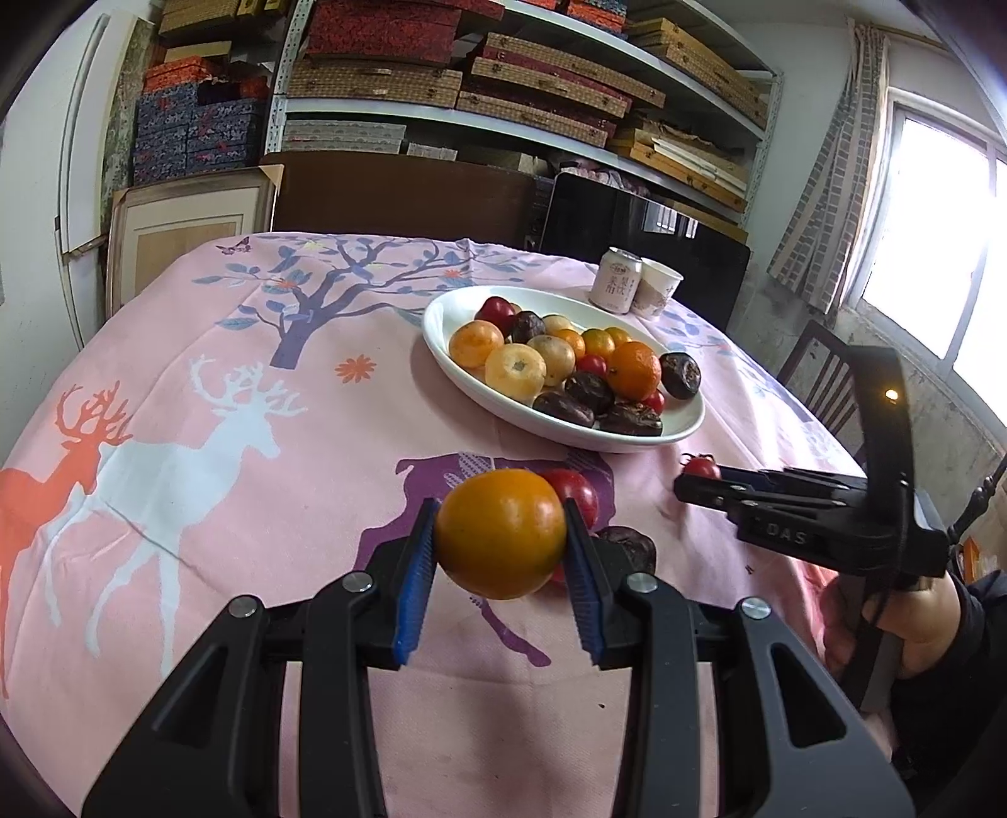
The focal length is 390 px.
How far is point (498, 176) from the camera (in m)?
1.081
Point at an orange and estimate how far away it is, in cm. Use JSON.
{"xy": [501, 534], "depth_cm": 9.7}
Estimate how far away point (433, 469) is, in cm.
22.5
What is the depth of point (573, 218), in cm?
113.2
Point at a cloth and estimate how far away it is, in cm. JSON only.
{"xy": [188, 391], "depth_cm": 20.7}
